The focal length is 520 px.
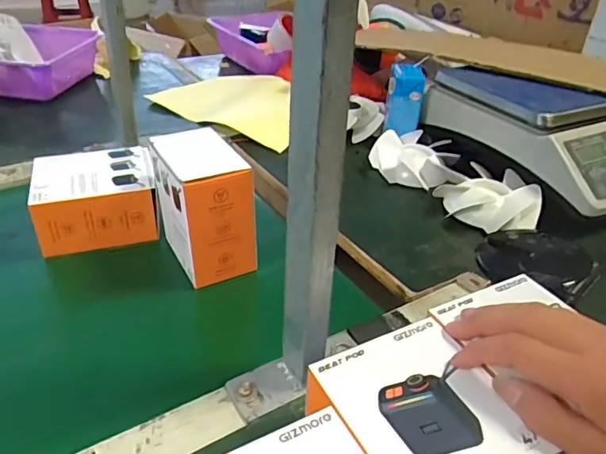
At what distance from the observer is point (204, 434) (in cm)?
35.1

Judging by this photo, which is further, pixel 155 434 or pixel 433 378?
pixel 155 434

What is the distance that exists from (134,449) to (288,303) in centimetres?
13.8

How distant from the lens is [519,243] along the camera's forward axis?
54.2 centimetres

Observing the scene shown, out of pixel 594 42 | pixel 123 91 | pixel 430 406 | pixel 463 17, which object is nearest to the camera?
pixel 430 406

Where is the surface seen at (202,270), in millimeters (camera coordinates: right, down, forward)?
(-90, 39, 469)

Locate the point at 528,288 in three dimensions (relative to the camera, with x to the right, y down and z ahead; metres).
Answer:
(0.167, 0.045, 0.384)

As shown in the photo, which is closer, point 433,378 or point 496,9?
point 433,378

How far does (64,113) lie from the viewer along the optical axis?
32.13 inches

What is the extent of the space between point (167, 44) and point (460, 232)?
2.381 meters

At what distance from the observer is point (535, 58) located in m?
1.146

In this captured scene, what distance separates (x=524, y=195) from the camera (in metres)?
0.569

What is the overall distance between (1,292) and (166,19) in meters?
2.409

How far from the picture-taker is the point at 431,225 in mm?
587

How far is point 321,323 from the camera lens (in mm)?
350

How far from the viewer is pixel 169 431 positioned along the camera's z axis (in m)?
0.352

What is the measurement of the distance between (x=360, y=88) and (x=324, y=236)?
64.3 centimetres

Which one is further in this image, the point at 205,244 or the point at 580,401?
the point at 205,244

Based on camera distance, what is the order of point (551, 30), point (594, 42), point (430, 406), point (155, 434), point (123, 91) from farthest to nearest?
point (551, 30) → point (594, 42) → point (123, 91) → point (155, 434) → point (430, 406)

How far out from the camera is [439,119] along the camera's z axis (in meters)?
0.716

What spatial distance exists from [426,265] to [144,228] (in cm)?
28.3

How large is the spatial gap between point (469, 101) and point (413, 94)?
0.236 feet

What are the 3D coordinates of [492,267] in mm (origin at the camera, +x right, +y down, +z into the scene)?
(183, 39, 504)
